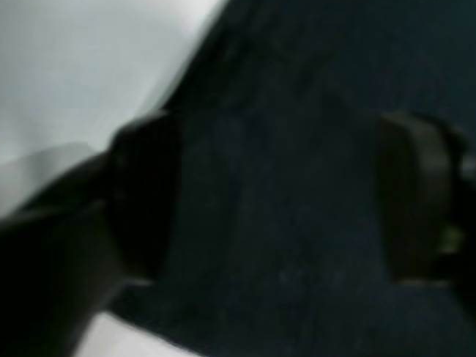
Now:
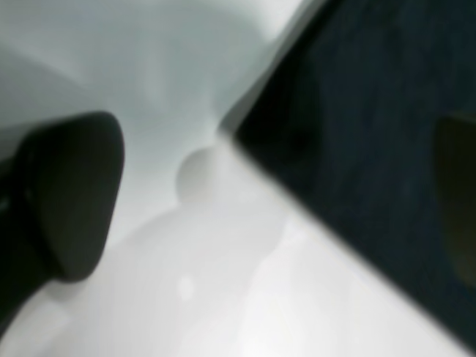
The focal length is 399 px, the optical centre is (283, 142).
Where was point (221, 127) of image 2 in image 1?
hidden
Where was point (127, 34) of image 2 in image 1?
out of view
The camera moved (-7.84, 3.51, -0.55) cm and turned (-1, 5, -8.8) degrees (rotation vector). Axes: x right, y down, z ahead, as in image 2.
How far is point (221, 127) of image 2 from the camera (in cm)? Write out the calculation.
Match in image 1: hidden, so can't triangulate
Depth by eye ≈ 14.1 cm
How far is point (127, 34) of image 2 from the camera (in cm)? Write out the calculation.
Match in image 1: out of view, so can't triangulate
Depth by eye ≈ 12.9 cm
